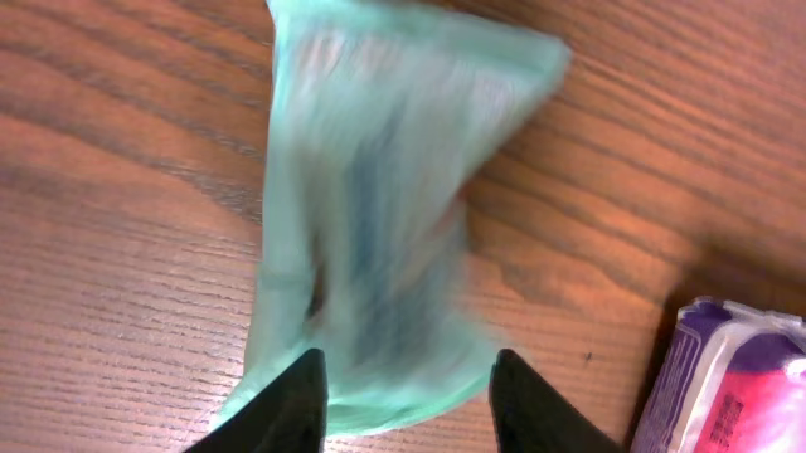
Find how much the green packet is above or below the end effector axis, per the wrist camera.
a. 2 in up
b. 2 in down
a.

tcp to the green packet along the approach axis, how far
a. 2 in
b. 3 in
b.

